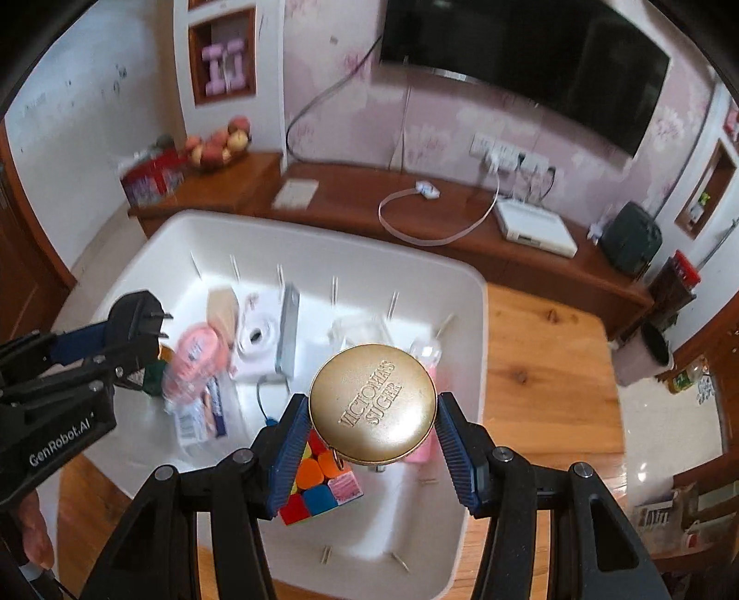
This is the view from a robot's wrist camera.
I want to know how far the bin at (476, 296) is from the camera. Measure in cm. Roughly 21.2 cm.
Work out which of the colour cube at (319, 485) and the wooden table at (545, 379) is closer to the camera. The colour cube is closer.
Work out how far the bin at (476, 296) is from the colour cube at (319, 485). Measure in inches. That's roughly 6.9 in.
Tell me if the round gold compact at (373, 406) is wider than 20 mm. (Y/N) Y
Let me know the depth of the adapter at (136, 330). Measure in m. About 0.119 m.
